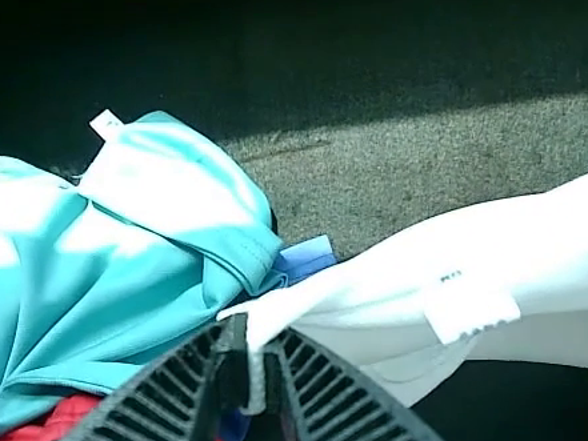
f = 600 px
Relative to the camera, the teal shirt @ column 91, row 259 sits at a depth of 11.9 inches.
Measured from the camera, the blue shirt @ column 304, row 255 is 13.1 inches away.
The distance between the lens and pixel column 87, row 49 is 15.9 inches.
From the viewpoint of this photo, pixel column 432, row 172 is 13.8 inches away.
